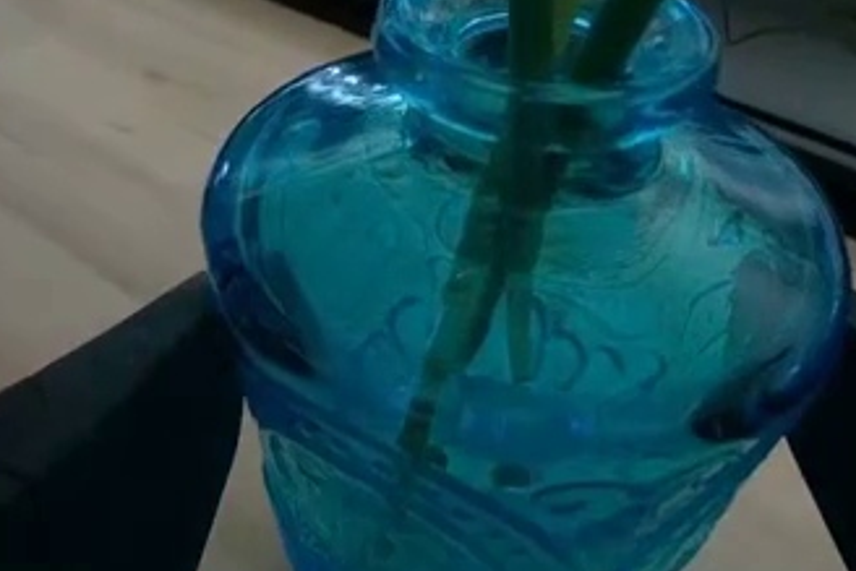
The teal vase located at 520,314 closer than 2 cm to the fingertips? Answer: no
